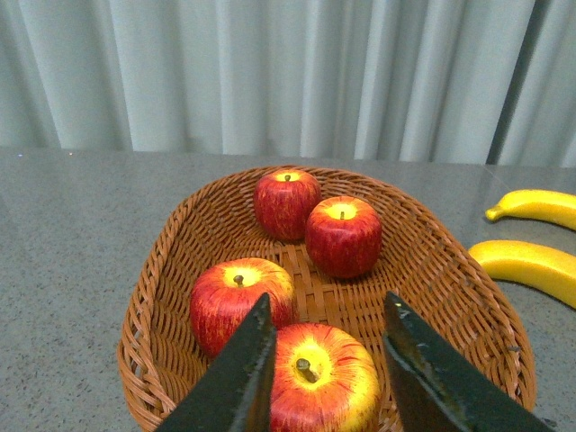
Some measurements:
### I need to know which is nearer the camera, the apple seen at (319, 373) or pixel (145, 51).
the apple seen at (319, 373)

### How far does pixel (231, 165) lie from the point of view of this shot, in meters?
0.625 meters

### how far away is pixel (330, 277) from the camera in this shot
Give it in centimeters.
33.4 centimeters

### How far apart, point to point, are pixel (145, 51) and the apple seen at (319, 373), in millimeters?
592 millimeters

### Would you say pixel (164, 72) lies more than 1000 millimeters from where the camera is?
no

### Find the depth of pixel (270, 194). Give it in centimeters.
34.8 centimeters

